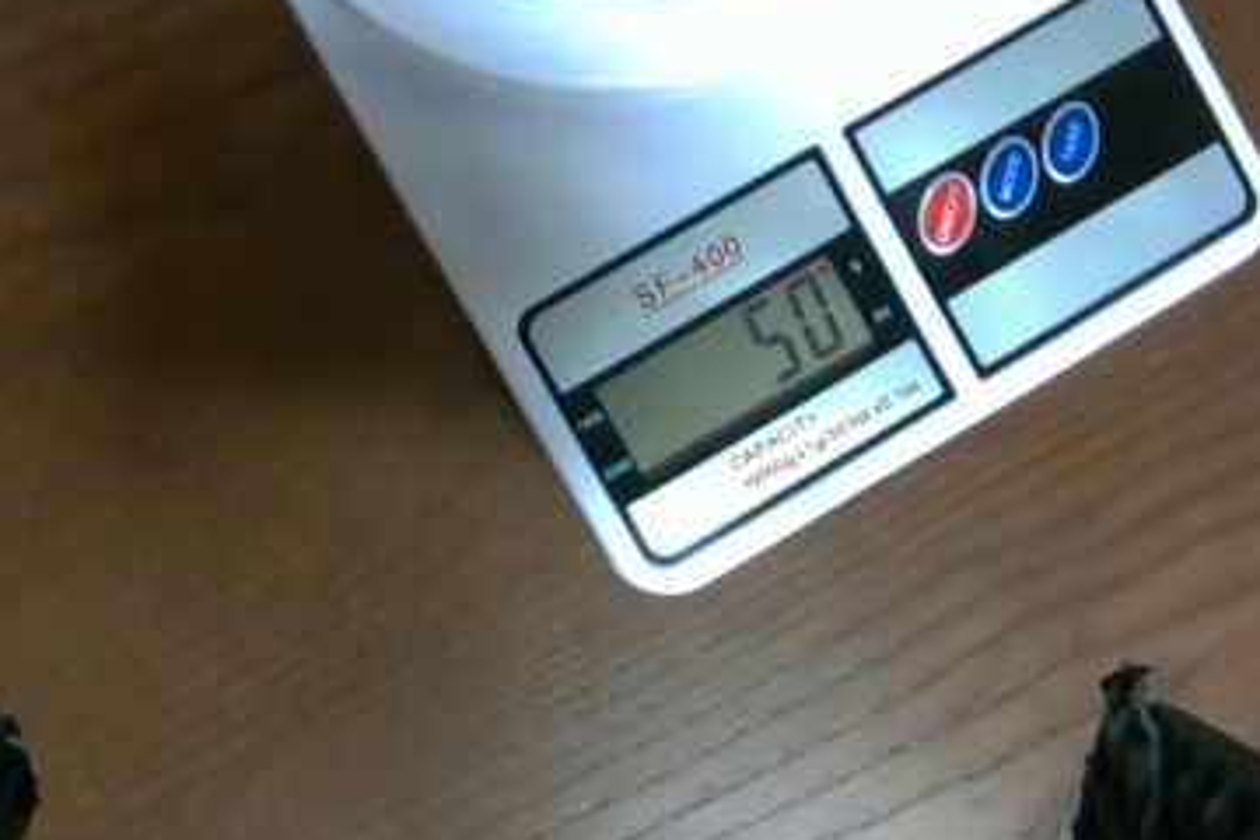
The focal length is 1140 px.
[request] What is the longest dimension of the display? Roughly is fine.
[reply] 2 in
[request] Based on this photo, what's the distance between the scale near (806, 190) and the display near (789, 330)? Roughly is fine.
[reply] 1 in
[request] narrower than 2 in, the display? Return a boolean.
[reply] true
